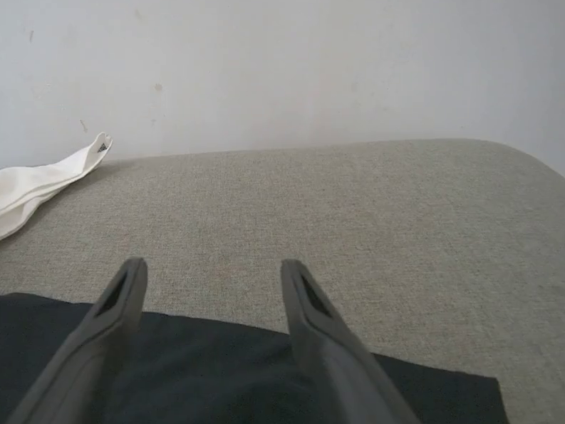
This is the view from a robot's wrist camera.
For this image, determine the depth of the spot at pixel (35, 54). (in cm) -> 41.3
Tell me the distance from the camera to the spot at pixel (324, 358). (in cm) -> 8.0
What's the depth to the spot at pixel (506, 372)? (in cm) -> 19.9
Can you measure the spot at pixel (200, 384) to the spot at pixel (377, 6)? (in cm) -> 44.4
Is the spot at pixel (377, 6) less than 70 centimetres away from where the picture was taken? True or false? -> True
